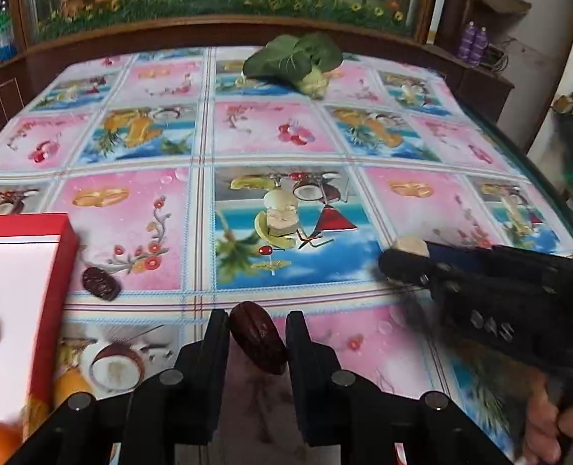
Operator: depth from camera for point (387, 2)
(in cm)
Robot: 107 centimeters
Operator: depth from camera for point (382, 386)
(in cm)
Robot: 16 centimeters
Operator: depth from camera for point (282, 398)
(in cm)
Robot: 15 centimeters
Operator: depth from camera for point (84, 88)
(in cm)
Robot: 38 centimeters
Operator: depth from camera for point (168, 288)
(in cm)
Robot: 18 centimeters
